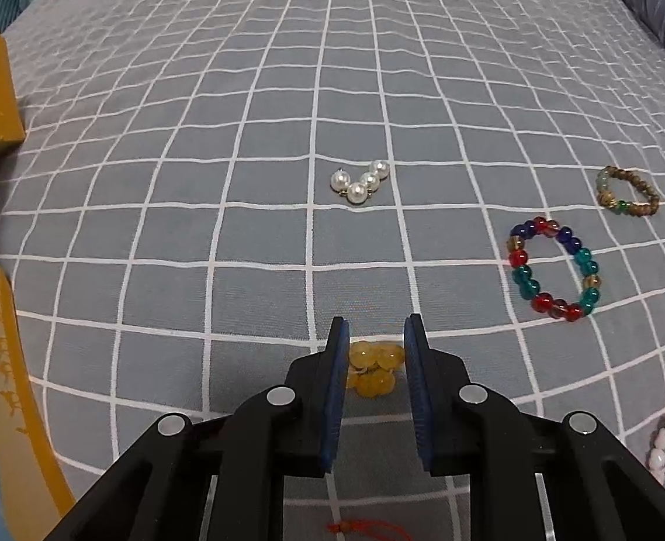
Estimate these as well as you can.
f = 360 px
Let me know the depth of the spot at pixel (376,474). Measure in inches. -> 5.1
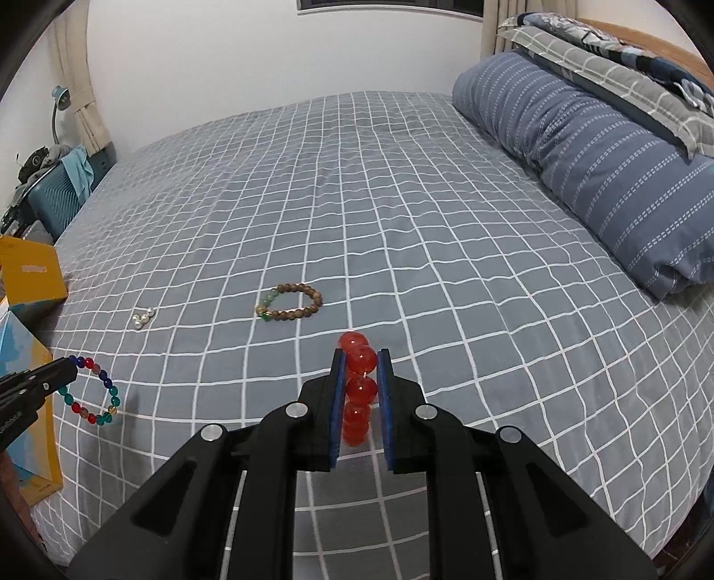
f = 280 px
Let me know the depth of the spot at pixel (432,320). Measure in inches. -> 9.7
